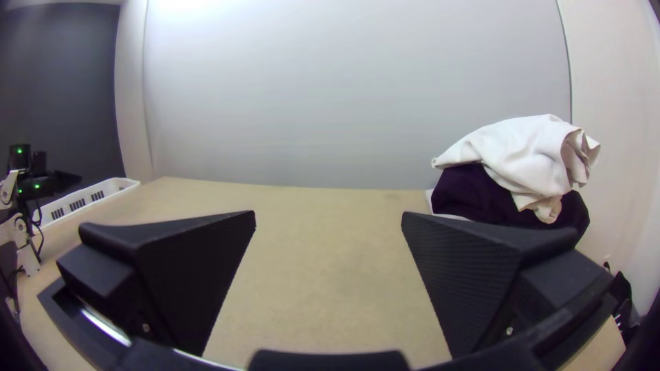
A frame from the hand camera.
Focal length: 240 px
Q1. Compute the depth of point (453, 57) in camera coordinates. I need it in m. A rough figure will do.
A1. 0.54 metres

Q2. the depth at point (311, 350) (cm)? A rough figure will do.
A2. 17 centimetres

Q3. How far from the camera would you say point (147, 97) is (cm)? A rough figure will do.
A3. 98 centimetres

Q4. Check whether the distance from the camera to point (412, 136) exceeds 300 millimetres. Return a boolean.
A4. True

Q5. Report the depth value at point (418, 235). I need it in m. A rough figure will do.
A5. 0.09 metres

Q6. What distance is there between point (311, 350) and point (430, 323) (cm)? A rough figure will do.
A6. 12 centimetres

